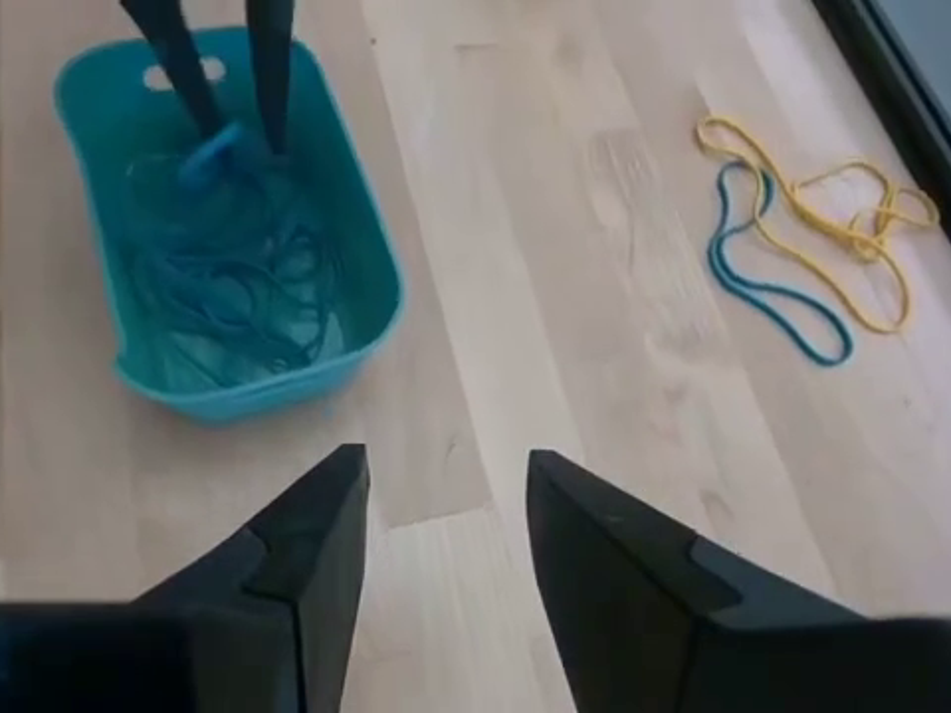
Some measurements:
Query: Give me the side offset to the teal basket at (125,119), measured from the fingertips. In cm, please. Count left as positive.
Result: 12.4
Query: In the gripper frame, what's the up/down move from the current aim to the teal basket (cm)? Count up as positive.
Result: 5.7
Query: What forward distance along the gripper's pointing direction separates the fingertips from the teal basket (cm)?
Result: 19.9
